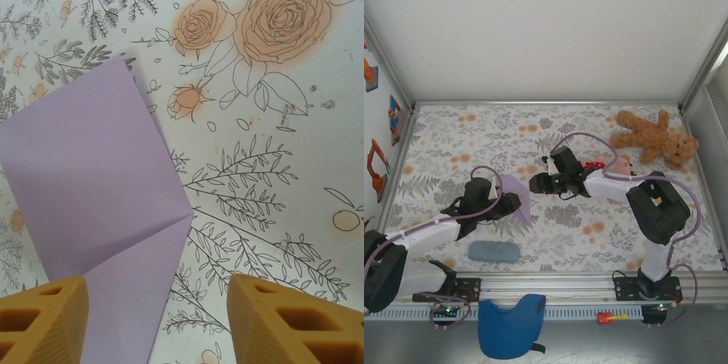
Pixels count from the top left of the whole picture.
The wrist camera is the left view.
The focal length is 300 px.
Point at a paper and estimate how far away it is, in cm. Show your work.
Position in the image: (94, 190)
Edges: (57, 89), (156, 334)
Apparent span = sqrt((156 - 57)^2 + (334 - 89)^2) = 264 px
True span ≈ 15.5 cm
Depth = focal length * true span / apparent span = 300 * 15.5 / 264 = 17.6 cm
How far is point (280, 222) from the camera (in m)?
0.12
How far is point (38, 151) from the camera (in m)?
0.19
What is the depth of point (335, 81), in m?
0.12
